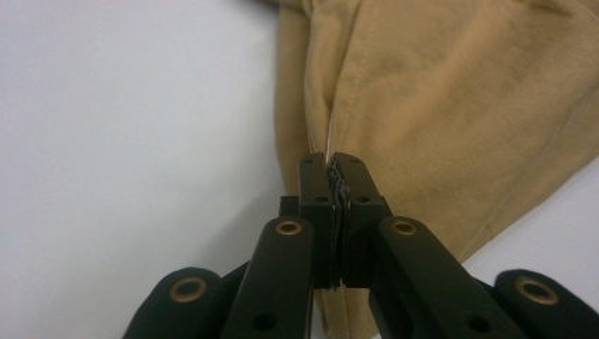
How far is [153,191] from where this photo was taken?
0.150 metres

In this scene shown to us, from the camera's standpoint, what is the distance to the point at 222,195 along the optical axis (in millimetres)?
151

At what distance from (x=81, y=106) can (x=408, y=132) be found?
18.0 cm

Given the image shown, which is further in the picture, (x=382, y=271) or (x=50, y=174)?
(x=50, y=174)

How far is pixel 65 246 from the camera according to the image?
0.453 ft

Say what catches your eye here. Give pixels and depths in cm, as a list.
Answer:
- cloth (368, 91): 16.9 cm

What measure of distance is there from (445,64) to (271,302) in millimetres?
177

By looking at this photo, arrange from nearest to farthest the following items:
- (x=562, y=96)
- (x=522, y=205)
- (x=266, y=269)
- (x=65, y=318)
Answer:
(x=266, y=269), (x=65, y=318), (x=522, y=205), (x=562, y=96)

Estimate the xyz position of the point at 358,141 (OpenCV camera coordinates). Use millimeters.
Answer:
(30, -14, 157)

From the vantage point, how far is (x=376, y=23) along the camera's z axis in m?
0.186

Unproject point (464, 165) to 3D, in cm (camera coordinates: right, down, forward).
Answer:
(8.1, -0.2, 15.0)

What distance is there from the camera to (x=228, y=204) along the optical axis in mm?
149

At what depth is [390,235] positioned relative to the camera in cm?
7.1

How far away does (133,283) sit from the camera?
13.3cm

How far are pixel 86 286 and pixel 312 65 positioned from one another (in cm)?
15.1

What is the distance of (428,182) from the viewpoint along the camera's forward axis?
5.74 inches

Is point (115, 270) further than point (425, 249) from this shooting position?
Yes

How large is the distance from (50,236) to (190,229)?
6.3cm
